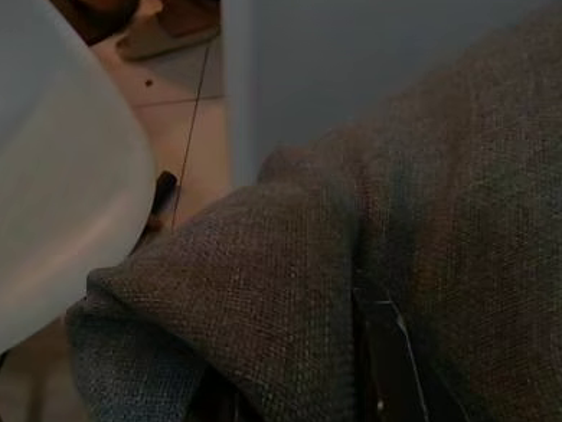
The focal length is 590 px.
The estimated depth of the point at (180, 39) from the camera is 115.9 centimeters.
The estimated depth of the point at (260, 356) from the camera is 7.0 centimeters.
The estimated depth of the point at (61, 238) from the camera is 57.8 centimeters.
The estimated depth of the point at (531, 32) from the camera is 13.7 centimeters.
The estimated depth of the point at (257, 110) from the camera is 32.5 centimeters.
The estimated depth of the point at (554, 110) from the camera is 11.5 centimeters.
